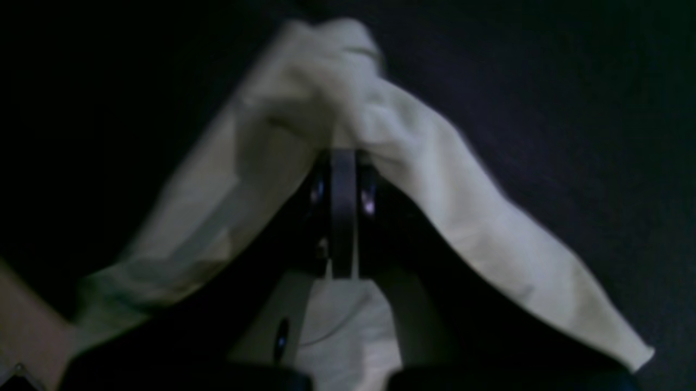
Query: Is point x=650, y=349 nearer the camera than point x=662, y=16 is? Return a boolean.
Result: False
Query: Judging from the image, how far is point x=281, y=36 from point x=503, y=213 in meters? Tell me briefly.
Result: Measured point to point, point x=281, y=36 and point x=503, y=213 are 0.133 m apart.
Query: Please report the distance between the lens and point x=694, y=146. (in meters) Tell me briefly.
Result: Along the camera's viewing axis, point x=694, y=146 is 0.136 m out.
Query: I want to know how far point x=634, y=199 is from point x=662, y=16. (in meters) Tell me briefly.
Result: distance from point x=634, y=199 to point x=662, y=16 is roughly 0.082 m
